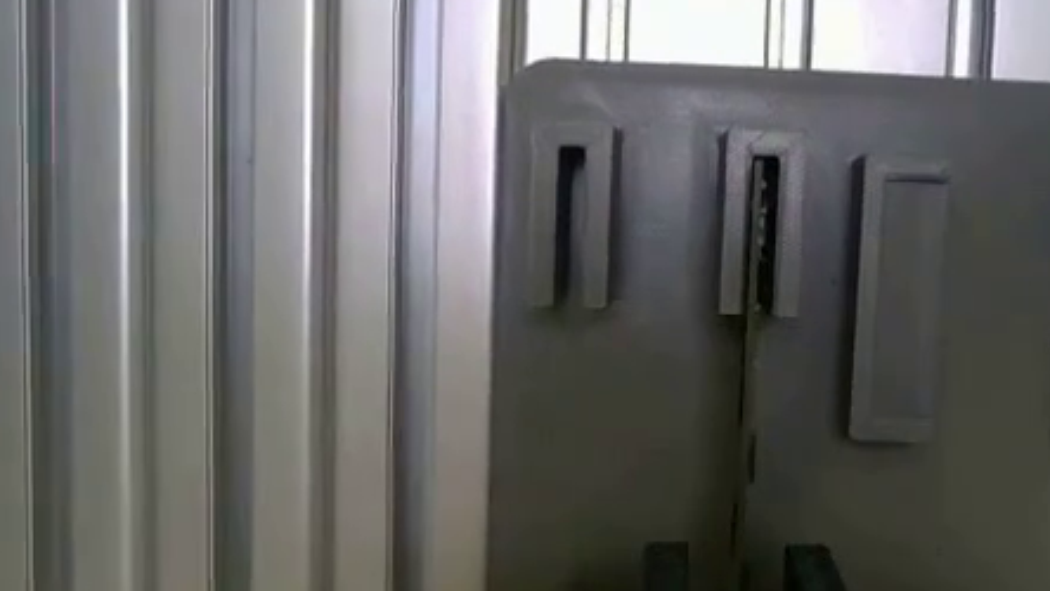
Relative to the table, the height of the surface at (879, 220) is 1.7 centimeters.
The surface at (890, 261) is 1.6 centimeters above the table.
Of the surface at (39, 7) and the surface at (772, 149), the surface at (772, 149) is higher.
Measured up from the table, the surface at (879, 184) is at 1.7 centimeters.
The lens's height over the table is 20.3 centimeters.
